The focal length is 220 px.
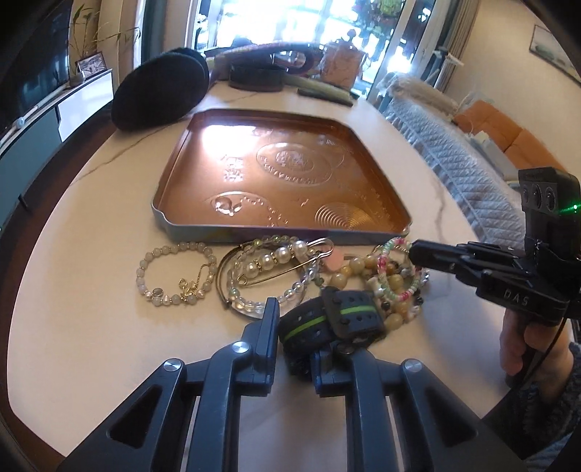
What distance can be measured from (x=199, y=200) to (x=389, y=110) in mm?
1637

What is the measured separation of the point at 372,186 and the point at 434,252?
14.2 cm

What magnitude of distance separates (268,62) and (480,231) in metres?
0.973

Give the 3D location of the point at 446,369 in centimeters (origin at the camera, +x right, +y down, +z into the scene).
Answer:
(13.9, 11.1, 14.2)

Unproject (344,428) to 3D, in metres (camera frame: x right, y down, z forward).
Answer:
(0.035, 0.120, 0.107)

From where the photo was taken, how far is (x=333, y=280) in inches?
6.44

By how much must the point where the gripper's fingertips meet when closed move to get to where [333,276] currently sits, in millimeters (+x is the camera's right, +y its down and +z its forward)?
(32, -12, 35)

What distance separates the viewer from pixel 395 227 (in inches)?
8.98

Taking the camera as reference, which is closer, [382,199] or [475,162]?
[382,199]

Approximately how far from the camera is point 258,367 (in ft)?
0.238

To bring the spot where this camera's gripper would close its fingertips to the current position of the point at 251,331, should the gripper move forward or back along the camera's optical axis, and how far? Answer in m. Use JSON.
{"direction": "back", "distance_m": 0.036}

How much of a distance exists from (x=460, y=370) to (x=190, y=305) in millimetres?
244

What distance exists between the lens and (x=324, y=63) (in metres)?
0.626

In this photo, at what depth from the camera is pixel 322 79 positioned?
67.7cm

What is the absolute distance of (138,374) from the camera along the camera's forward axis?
9.9 cm

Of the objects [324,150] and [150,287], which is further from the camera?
[324,150]

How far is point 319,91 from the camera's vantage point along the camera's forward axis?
1.706ft

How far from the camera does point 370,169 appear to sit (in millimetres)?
284

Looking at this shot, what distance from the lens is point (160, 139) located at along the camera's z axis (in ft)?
0.803

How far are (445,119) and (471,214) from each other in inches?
34.71

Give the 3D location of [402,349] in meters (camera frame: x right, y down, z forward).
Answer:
(0.089, 0.083, 0.149)

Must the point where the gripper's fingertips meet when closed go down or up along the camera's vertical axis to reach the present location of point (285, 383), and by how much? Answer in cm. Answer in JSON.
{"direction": "down", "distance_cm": 5.2}

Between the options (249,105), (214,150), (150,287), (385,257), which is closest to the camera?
(150,287)

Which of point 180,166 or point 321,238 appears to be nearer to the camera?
point 321,238

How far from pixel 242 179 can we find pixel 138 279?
0.140m

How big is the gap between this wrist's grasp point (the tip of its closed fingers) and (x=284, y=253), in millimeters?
43

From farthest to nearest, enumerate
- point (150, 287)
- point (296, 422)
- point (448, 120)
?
point (448, 120) → point (150, 287) → point (296, 422)
